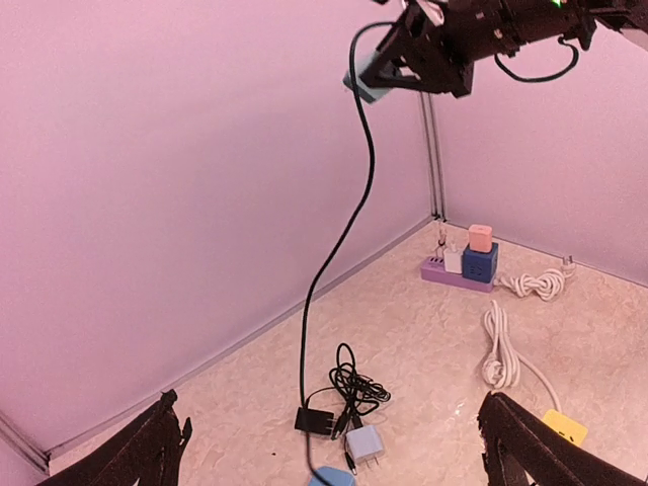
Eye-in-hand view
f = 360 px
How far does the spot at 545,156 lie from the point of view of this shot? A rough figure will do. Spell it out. Sixty-nine centimetres
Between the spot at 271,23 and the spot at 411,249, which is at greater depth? The spot at 411,249
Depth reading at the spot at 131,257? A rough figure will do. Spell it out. Fifty-five centimetres
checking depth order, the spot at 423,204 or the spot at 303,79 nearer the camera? The spot at 303,79
